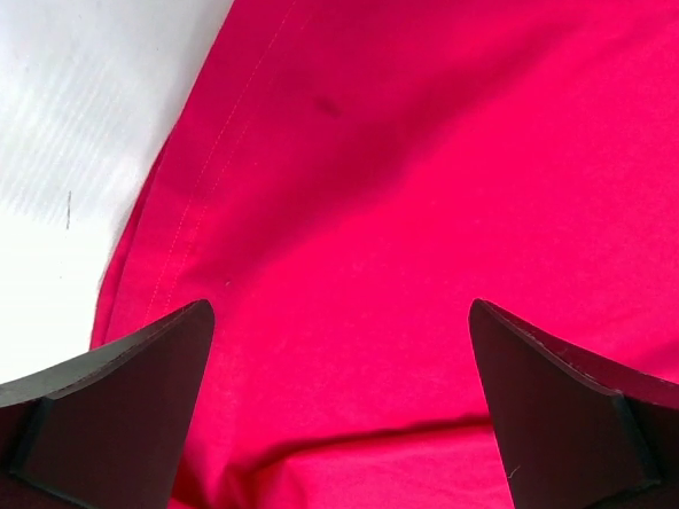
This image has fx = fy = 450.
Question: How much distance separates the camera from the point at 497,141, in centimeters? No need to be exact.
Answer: About 18 cm.

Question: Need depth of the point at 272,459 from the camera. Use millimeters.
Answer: About 272 mm.

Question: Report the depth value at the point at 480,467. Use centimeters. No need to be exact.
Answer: About 31 cm.

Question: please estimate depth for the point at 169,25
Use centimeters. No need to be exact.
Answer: About 15 cm.

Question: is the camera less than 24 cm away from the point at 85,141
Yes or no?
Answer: Yes.

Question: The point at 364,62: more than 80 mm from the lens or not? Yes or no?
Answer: Yes.

